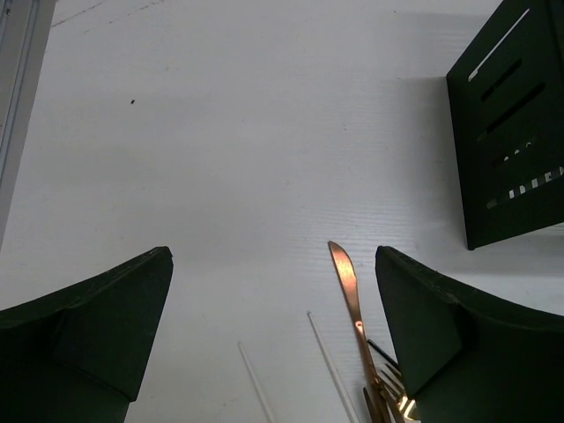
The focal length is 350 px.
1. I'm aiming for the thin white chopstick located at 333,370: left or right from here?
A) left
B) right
B
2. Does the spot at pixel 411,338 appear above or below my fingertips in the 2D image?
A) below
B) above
A
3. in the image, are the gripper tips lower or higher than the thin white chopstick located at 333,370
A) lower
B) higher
B
